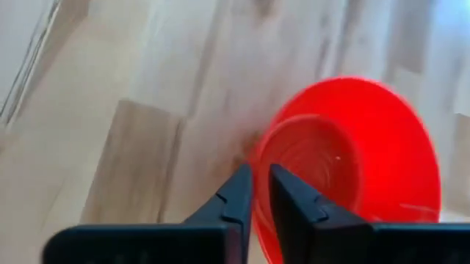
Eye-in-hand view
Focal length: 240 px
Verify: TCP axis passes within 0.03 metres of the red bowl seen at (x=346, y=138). No.
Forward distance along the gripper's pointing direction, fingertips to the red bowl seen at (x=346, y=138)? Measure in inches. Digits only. 1.7
